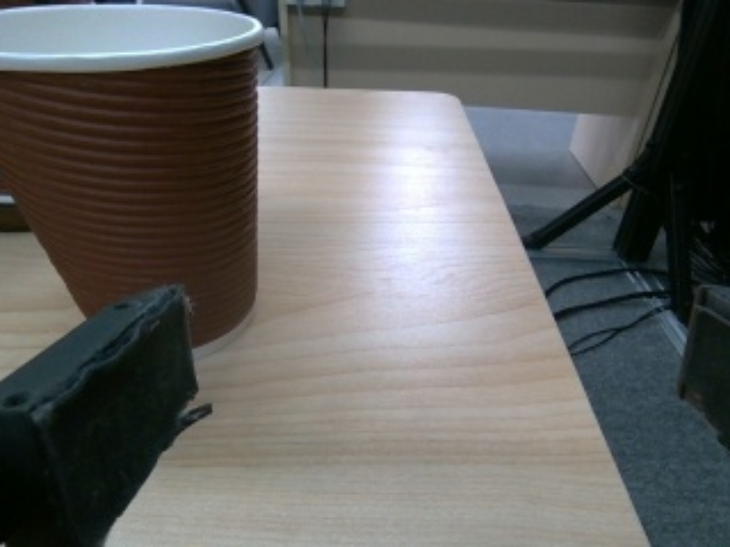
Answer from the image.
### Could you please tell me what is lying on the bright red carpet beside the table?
The carpet is actually grey rather than red, and black cables are lying on it.

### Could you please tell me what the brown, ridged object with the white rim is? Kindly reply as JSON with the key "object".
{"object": "paper cup"}

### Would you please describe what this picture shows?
A gripper's dark jaws are seen over a light wooden table with a brown ridged cup on the left, while black cables and dark stand-like legs are on the grey floor to the right.

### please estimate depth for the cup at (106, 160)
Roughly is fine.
132 millimetres

